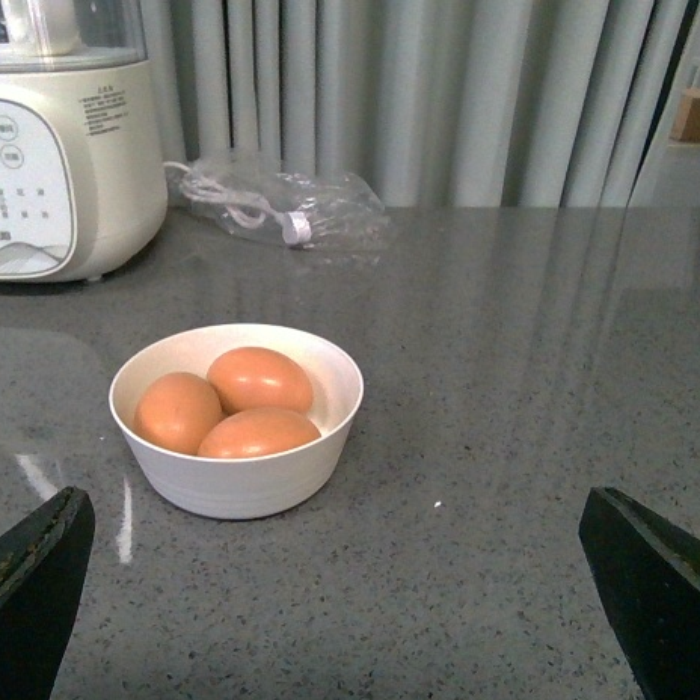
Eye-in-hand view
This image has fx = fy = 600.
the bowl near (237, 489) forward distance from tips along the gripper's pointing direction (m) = 0.113
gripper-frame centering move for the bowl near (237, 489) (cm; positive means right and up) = [-2.5, -9.6]
